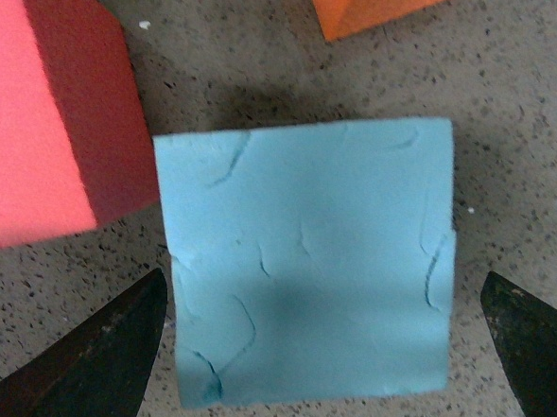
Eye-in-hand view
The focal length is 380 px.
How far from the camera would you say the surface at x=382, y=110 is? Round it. 14 cm
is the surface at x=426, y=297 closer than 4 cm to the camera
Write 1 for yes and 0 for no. 0
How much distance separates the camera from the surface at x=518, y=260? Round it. 15 cm
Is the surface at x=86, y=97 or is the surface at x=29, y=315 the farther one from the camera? the surface at x=29, y=315
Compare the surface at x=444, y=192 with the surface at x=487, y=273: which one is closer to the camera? the surface at x=444, y=192
